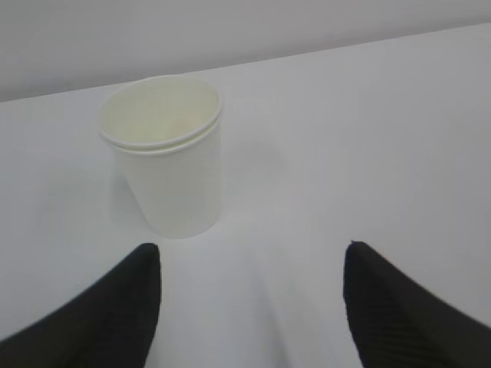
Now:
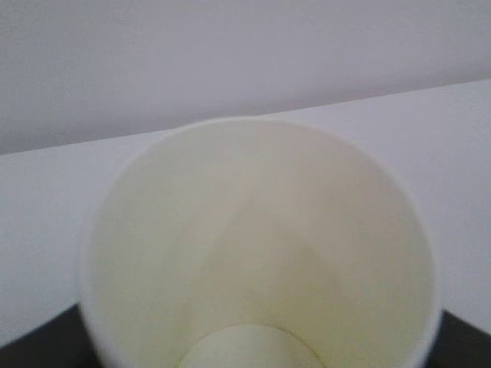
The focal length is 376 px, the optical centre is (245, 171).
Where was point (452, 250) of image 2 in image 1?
[316, 141]
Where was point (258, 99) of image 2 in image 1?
[231, 55]
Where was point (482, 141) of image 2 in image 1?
[371, 81]
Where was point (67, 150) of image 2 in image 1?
[104, 92]
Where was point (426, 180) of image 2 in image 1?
[321, 106]
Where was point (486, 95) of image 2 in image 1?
[394, 48]
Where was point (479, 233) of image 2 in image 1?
[336, 133]
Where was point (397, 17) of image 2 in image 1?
out of view
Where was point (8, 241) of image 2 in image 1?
[81, 140]
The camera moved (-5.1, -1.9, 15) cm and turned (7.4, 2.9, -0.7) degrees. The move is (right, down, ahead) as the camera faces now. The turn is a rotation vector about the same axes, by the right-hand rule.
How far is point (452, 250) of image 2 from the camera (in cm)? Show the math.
Same point in image 1: (316, 141)
Lens distortion: small
Corrected for the turn = (316, 141) rotated by (-7.4, -2.9, 0.7) degrees = (296, 190)
Parallax in x = 296 - 452 = -156 px
Pixels from centre = 296 - 245 = 51 px
Depth = (focal length × move right - pixels from centre × move ahead) / parallax = (376 × (-5.1) - 51 × 15) / (-156) = (-1917.6 - 765) / (-156) = -2682.6 / (-156) = 17.2 cm
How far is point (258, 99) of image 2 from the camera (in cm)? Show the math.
Same point in image 1: (231, 55)
Lens distortion: small
Corrected for the turn = (231, 55) rotated by (-7.4, -2.9, 0.7) degrees = (214, 106)
Parallax in x = 214 - 258 = -44 px
Pixels from centre = 214 - 245 = -31 px
Depth = (focal length × move right - pixels from centre × move ahead) / parallax = (376 × (-5.1) - (-31) × 15) / (-44) = (-1917.6 - (-465)) / (-44) = -1452.6 / (-44) = 33.0 cm
